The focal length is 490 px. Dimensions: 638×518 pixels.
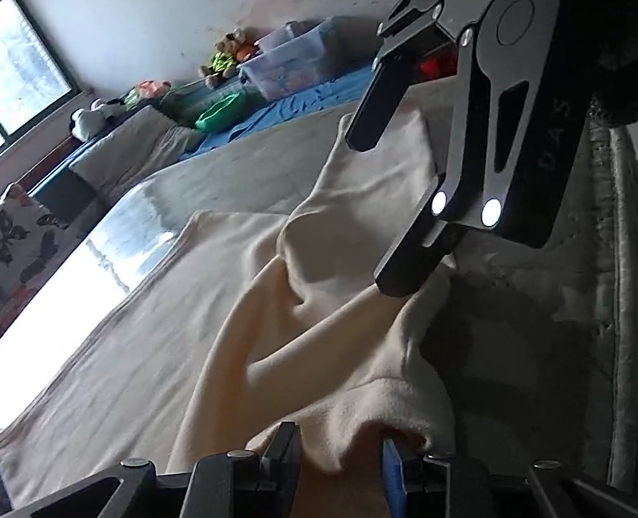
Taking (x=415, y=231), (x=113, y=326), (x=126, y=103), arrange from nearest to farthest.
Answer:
1. (x=415, y=231)
2. (x=113, y=326)
3. (x=126, y=103)

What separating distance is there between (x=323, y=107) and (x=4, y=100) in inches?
90.12

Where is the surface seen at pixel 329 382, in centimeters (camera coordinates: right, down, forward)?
(0.3, 4.4, 16.8)

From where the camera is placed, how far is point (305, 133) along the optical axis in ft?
1.577

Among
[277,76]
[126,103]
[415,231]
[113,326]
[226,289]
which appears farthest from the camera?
[126,103]

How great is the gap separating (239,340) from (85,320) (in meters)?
0.262

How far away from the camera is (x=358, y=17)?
2.058 meters

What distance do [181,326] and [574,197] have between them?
0.240 m

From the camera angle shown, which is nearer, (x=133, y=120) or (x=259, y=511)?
(x=259, y=511)

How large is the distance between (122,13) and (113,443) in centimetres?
296.8

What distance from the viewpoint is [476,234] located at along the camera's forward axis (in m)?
0.220

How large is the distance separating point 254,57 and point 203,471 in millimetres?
2341

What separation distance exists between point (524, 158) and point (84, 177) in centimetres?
239.1

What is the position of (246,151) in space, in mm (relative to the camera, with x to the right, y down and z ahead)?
(-83, -123, 535)

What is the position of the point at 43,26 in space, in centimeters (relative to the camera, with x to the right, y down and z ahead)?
(-193.7, -170.3, 271.3)

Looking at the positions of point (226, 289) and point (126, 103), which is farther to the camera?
point (126, 103)

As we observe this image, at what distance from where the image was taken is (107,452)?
0.748ft

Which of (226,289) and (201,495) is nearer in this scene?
(201,495)

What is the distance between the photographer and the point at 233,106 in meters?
2.222

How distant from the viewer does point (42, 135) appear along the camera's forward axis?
268.1cm

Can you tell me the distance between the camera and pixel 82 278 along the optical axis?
501mm

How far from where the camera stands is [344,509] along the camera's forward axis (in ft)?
0.410

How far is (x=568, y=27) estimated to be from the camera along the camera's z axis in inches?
3.83
